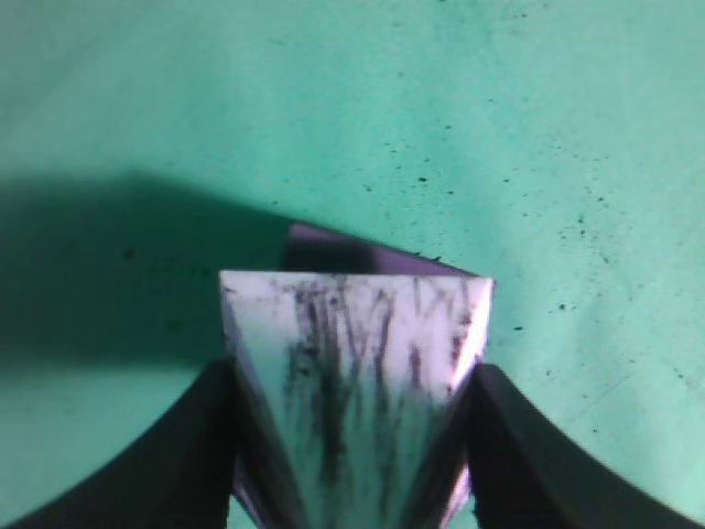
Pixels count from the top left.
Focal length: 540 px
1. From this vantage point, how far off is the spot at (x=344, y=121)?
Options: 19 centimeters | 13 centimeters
19 centimeters
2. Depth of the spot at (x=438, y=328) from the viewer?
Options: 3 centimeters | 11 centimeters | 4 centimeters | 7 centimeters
11 centimeters
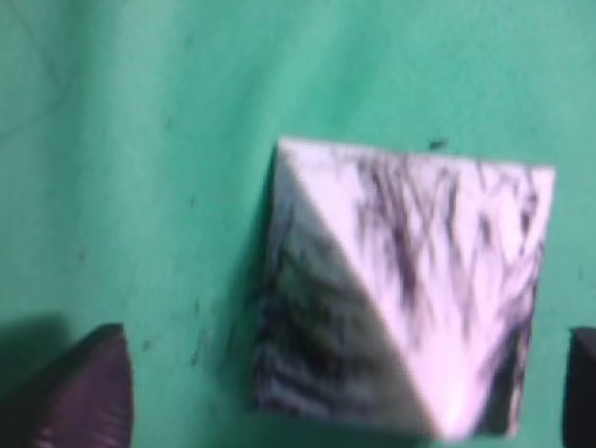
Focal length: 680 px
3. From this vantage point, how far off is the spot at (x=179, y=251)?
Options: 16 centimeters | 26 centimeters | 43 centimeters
16 centimeters
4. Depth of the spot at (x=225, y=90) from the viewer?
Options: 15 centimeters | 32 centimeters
15 centimeters
